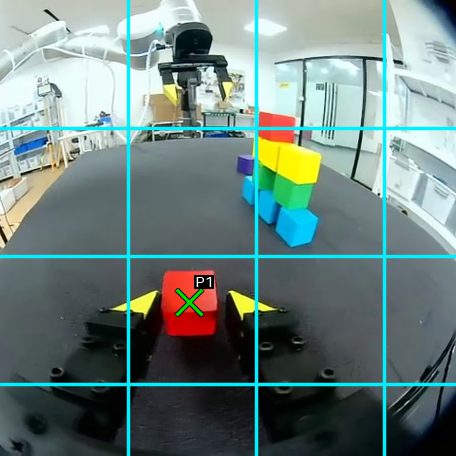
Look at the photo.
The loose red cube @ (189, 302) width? Approx. 2.8 cm
